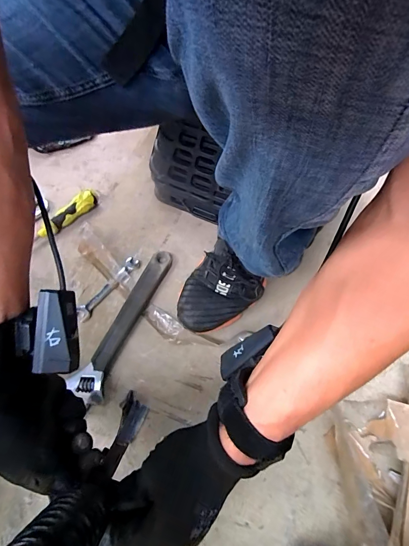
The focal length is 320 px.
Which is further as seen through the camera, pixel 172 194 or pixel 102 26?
pixel 172 194

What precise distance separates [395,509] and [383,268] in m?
0.348

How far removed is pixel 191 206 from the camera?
0.579 m

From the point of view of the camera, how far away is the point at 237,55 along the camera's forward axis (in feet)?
0.542

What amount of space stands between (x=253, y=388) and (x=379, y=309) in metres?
0.107

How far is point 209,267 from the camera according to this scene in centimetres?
44.6

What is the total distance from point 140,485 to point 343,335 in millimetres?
209

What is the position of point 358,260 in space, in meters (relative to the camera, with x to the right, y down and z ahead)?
(0.097, -0.008, 0.204)

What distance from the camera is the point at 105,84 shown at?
351 mm

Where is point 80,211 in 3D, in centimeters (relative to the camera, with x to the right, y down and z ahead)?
(-21.9, -10.8, 57.1)

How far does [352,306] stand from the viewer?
200 mm

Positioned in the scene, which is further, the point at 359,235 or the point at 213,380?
the point at 213,380

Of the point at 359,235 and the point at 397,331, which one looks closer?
the point at 397,331

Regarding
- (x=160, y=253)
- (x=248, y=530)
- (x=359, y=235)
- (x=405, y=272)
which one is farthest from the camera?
(x=160, y=253)

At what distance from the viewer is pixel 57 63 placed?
32.7 cm

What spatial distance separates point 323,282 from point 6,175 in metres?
0.241

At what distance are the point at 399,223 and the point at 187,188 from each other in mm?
398

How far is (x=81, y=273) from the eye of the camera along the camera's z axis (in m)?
0.530

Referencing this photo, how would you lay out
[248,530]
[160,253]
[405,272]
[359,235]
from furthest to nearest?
1. [160,253]
2. [248,530]
3. [359,235]
4. [405,272]

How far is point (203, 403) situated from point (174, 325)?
11.6 cm

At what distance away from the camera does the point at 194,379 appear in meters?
0.456

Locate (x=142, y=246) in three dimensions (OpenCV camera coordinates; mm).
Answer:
(-108, -47, 561)

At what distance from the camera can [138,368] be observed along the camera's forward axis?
0.462m
